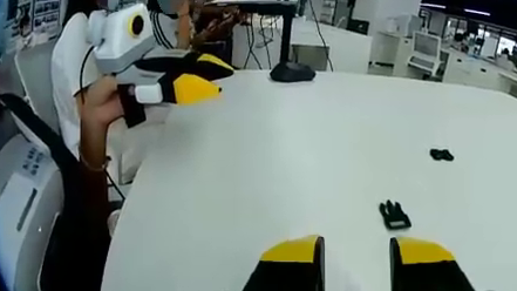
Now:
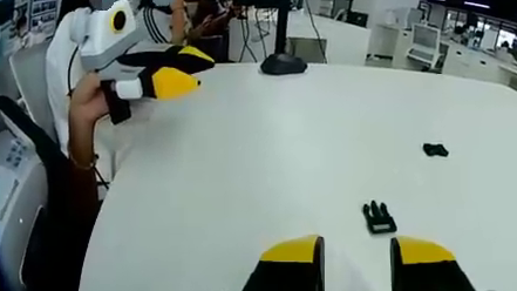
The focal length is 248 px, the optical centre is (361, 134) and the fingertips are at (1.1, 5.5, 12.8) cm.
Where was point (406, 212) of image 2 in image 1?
[417, 212]
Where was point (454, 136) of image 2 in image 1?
[457, 141]
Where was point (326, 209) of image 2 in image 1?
[333, 212]
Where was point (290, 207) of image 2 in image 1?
[296, 211]
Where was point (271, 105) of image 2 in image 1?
[280, 111]
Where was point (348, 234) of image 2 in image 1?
[353, 234]
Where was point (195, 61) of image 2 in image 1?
[214, 68]
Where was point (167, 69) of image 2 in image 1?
[187, 76]
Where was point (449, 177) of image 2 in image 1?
[453, 181]
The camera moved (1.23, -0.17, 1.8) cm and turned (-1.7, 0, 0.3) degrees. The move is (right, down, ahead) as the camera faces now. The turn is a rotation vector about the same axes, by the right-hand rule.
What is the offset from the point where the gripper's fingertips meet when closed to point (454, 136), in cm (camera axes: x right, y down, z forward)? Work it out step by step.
In image 1: (457, 141)
Lens distortion: small
With the camera's turn undone = (457, 141) rotated by (1.7, 0, -0.3) degrees = (457, 133)
Shift in x = 457 - 454 = 3 px, too small to triangulate
Depth: about 34.9 cm
Right of the camera: about 13.7 cm
Down from the camera: about 0.3 cm
From the fingertips = (right, down, depth) - fingertips = (13.7, 0.3, 34.9) - (1.1, 5.5, 12.8) = (12.6, -5.2, 22.1) cm
Between the fingers? no
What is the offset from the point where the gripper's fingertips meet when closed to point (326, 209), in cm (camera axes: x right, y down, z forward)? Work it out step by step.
In image 1: (333, 212)
Lens distortion: small
With the camera's turn undone = (333, 212) rotated by (1.7, 0, -0.3) degrees = (334, 204)
Shift in x = 334 - 326 = 8 px, too small to triangulate
Depth: about 18.6 cm
Right of the camera: about -2.7 cm
Down from the camera: about 5.8 cm
From the fingertips = (right, down, depth) - fingertips = (-2.7, 5.8, 18.6) - (1.1, 5.5, 12.8) = (-3.8, 0.3, 5.8) cm
Between the fingers? no
